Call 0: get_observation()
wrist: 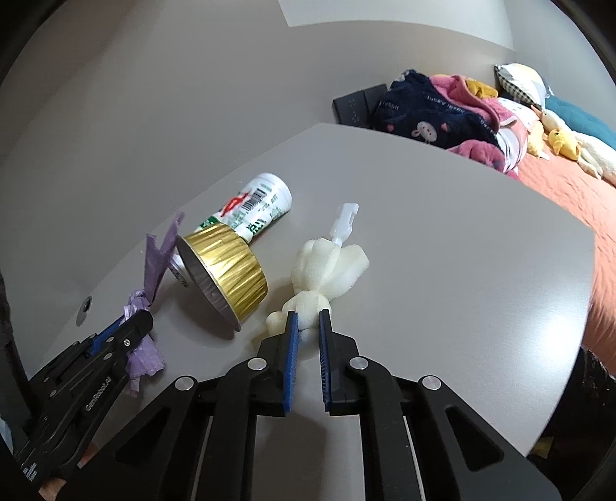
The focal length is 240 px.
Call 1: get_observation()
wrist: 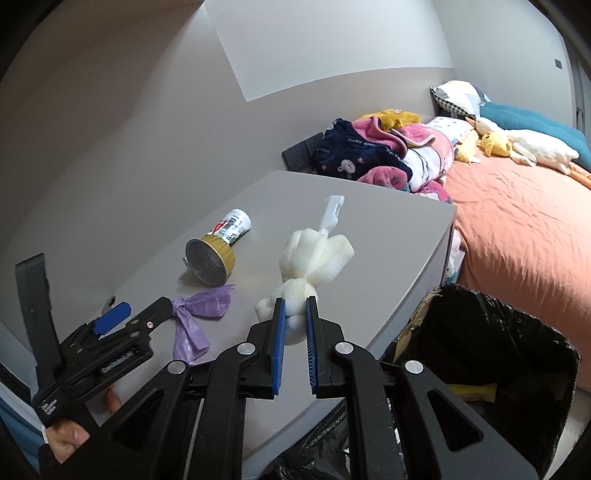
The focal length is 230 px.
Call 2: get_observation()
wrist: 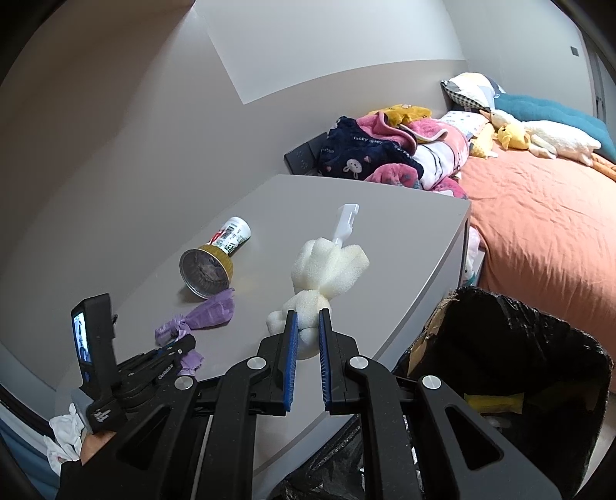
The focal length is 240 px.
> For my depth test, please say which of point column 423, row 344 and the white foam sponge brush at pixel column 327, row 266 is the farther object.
point column 423, row 344
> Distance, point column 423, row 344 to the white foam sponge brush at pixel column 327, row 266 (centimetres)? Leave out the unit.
23.5
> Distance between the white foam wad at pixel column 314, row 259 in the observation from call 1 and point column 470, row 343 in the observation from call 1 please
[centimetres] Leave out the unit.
34.8
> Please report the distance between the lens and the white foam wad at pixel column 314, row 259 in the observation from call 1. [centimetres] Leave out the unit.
14.5
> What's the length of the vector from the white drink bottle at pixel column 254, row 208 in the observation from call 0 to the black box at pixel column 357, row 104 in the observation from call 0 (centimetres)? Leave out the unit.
39.7
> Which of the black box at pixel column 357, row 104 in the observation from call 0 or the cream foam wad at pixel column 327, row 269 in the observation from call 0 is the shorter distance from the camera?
cream foam wad
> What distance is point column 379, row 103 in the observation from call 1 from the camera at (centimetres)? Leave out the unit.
81.8
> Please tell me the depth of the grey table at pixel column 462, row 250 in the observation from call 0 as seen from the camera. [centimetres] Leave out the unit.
15.7
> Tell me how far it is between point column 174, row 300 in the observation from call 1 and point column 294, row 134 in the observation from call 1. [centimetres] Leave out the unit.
56.5
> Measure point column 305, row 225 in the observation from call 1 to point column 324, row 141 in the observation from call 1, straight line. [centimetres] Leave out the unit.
38.9
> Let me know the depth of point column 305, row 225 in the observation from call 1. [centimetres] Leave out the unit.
37.1
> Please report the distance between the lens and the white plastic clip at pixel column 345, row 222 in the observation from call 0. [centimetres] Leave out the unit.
16.3
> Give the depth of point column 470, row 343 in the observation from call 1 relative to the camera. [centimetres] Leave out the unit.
27.4
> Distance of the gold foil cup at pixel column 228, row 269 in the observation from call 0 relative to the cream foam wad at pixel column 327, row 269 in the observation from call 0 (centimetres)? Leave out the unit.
6.0
